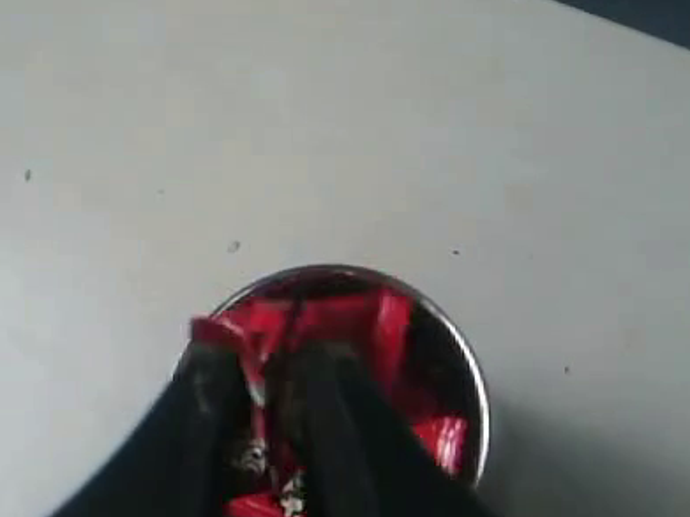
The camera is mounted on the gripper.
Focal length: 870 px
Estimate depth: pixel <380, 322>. 17.1 centimeters
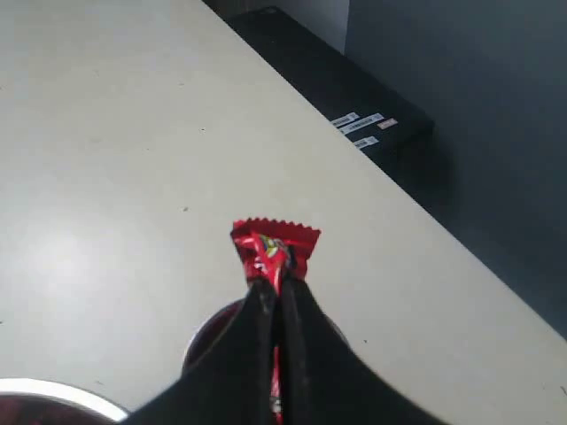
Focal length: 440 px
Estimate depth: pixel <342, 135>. 38.8 centimeters
